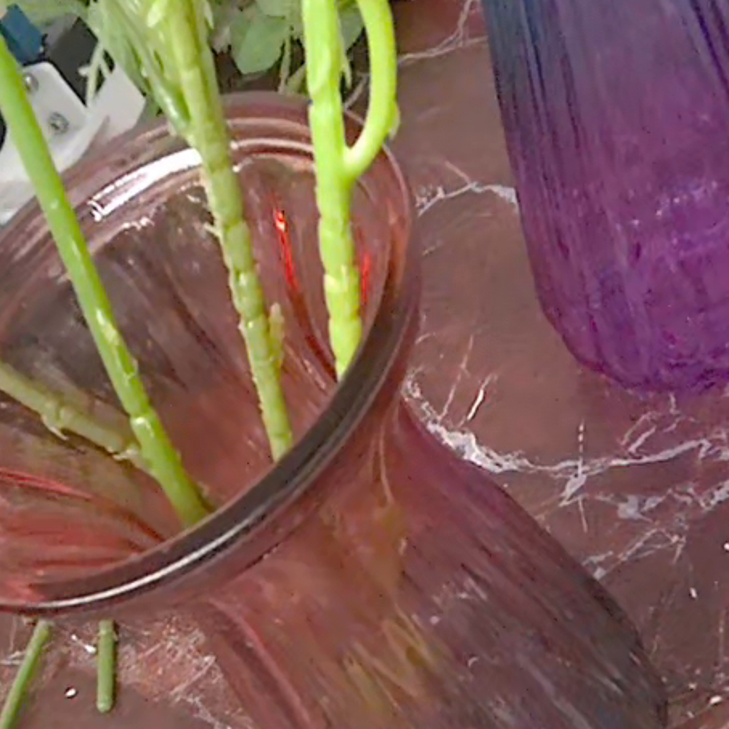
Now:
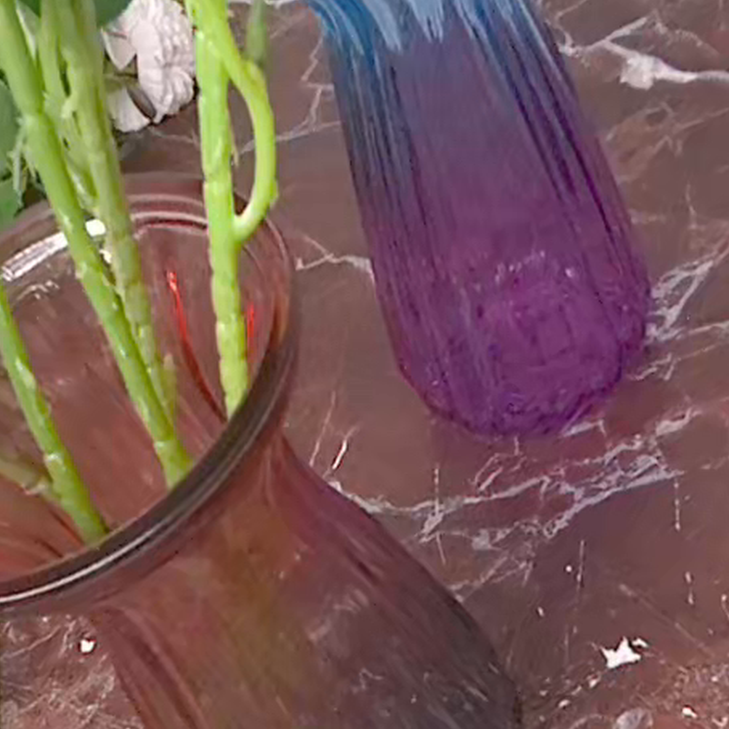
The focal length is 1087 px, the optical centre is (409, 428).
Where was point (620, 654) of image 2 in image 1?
out of view
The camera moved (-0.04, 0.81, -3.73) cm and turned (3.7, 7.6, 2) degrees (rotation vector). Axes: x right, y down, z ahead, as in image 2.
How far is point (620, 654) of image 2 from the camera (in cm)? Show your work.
In image 1: out of view, so can't triangulate
Depth: about 37.7 cm
